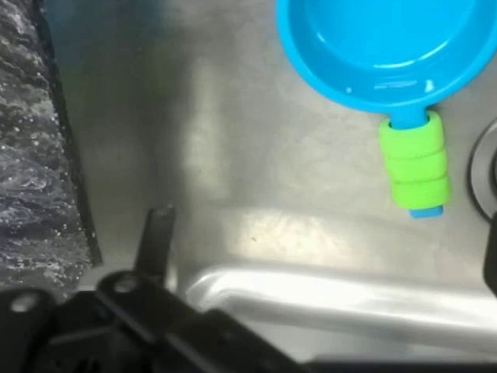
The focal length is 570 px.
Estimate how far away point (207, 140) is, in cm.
41.4
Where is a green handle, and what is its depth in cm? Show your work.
Location: (415, 156)
Edges: (386, 168), (446, 156)
Span in pixels = √((446 - 386)² + (168 - 156)²) = 61 px
Real span ≈ 3.6 cm
Distance = focal length · real span / span in pixels = 570 · 3.6 / 61 = 33.6 cm
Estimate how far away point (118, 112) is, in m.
0.35
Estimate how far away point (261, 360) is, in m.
0.09
